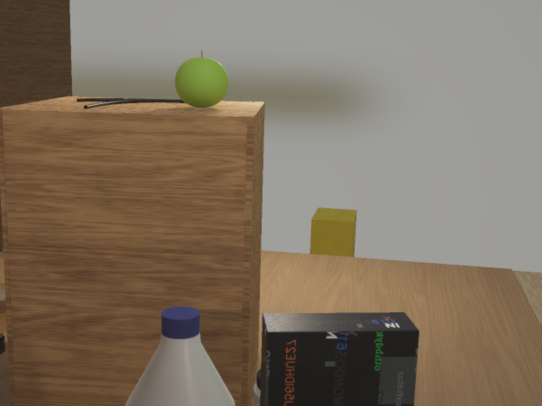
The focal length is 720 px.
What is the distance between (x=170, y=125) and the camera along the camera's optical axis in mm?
899

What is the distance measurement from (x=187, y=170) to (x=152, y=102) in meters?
0.233

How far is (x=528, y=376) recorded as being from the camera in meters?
1.195

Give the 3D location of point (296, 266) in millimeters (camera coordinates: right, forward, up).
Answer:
(64, 1792, -157)

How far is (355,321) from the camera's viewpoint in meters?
0.789

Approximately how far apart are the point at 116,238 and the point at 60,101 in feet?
0.851

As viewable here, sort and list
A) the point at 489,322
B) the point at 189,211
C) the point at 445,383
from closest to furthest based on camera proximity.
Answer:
1. the point at 189,211
2. the point at 445,383
3. the point at 489,322

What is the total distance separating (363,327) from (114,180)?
36.9 cm

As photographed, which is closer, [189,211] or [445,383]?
[189,211]

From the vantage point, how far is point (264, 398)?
2.536ft

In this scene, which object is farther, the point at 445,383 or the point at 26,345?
the point at 445,383

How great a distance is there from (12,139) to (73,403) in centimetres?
36.4

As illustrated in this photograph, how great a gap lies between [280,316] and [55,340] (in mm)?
346

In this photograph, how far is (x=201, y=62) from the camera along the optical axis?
99.7 cm

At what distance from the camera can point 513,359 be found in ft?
4.152

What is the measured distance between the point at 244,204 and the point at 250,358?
234mm

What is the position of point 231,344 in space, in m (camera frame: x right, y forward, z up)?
(-0.052, 0.954, -0.188)

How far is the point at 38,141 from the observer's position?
91.0cm

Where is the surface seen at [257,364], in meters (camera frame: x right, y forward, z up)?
(-0.024, 1.211, -0.273)

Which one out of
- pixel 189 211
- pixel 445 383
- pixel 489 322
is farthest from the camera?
pixel 489 322

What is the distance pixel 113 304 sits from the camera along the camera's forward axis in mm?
949

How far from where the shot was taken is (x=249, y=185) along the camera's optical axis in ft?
2.999
